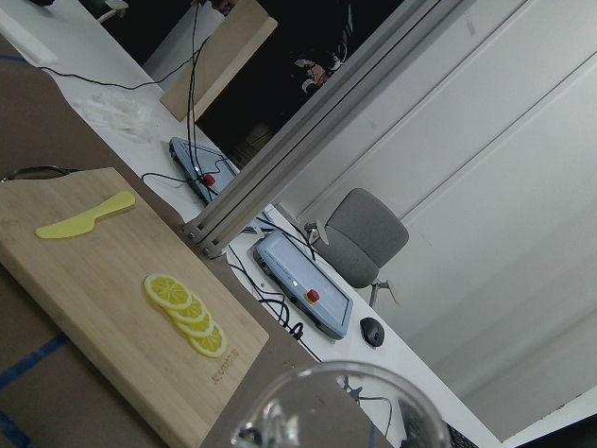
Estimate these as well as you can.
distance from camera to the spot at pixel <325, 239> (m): 1.924
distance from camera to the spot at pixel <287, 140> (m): 0.600
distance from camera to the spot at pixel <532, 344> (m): 2.297
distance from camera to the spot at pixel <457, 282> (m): 2.560
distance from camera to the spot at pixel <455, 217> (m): 2.466
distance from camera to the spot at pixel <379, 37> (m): 0.549
